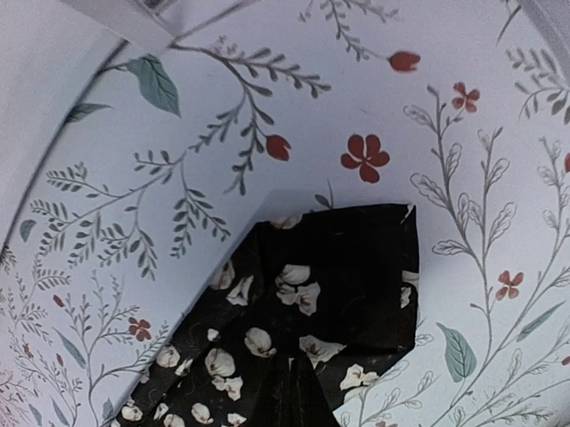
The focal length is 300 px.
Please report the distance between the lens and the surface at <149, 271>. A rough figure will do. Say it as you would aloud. twelve centimetres
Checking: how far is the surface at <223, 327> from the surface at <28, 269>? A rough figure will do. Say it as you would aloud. fourteen centimetres
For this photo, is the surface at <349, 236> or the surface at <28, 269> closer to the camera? the surface at <349, 236>
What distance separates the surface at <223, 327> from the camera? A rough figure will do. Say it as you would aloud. eleven centimetres
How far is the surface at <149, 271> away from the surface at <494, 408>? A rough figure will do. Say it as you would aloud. eighteen centimetres
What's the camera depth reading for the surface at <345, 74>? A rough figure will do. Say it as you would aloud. ten centimetres
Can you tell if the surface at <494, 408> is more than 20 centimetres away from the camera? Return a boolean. false
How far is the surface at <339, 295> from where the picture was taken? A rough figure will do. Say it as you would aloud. ten centimetres
